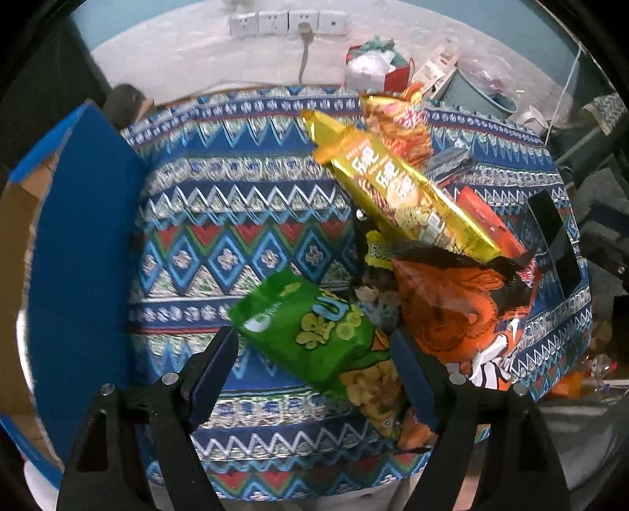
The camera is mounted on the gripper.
(1) what depth is the spot at (268, 445) at
Answer in centimetres. A rough figure will do.
Solution: The camera is separated from the spot at (268, 445) by 15 centimetres.
(2) Range to the spot at (412, 162), in centimetres? A rough figure will do.
Solution: The spot at (412, 162) is at a depth of 20 centimetres.
(3) how far away is the spot at (335, 175) from the camera in this shot
Answer in centimetres. A rough figure will do.
Solution: The camera sees the spot at (335, 175) at a depth of 15 centimetres.
